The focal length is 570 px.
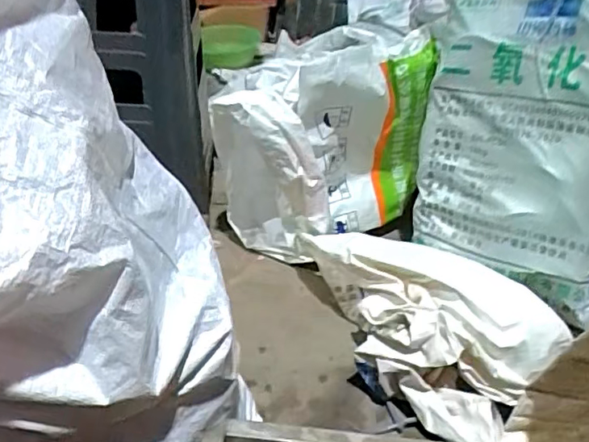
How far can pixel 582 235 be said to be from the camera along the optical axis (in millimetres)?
1028

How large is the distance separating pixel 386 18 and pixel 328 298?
1648 millimetres

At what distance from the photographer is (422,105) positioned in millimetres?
1195

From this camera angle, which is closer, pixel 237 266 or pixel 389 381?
pixel 389 381

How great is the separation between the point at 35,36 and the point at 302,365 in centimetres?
73.3

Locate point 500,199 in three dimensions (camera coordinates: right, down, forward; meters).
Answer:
(0.392, -0.041, 1.083)

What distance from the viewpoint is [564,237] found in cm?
104.0

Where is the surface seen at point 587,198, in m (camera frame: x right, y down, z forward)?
(0.522, -0.039, 1.013)

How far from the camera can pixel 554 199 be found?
3.390ft

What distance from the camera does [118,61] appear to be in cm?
118.8

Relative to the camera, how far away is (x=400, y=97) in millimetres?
1153

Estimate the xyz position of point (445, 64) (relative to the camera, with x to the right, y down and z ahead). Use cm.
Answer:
(29.5, -30.5, 111.1)

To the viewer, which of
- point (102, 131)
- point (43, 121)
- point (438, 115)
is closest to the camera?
point (43, 121)

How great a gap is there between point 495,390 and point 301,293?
1.431 ft

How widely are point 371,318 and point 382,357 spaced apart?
95 mm

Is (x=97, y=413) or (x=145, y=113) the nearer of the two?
(x=97, y=413)

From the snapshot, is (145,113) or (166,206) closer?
(166,206)

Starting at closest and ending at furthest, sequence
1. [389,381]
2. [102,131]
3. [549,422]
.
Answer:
[102,131]
[549,422]
[389,381]

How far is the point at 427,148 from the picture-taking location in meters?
1.203

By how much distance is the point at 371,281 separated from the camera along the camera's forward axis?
0.990m

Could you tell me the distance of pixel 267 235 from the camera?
4.322ft

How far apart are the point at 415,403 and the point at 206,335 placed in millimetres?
489

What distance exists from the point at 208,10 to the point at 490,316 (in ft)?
6.651
